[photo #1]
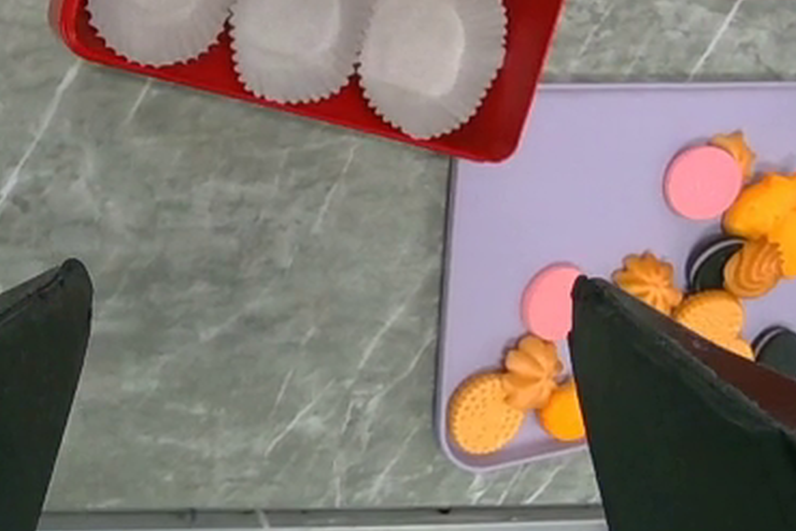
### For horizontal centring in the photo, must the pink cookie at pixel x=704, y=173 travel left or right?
left

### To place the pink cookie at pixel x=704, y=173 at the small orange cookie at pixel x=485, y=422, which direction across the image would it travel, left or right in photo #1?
left

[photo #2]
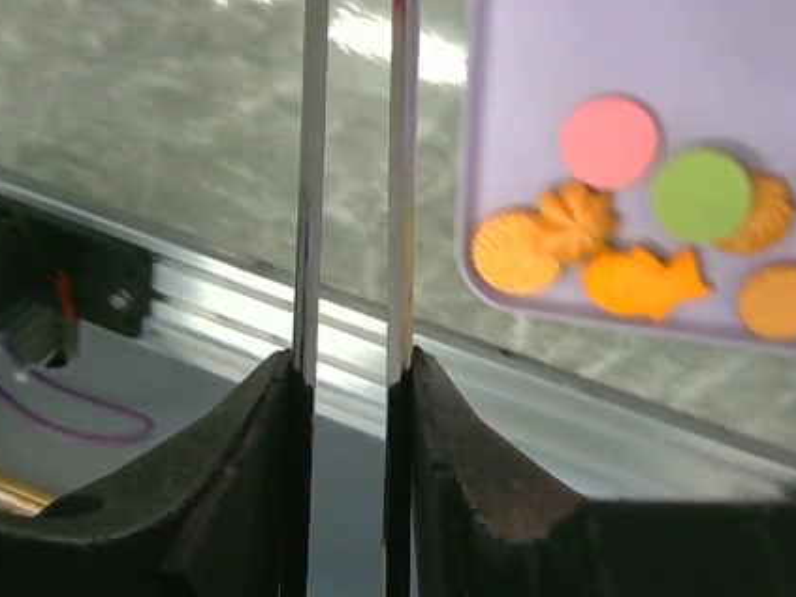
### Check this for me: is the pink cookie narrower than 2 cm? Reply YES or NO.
NO

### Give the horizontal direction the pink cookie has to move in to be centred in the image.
left

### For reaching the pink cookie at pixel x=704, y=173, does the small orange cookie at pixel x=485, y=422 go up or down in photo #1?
up

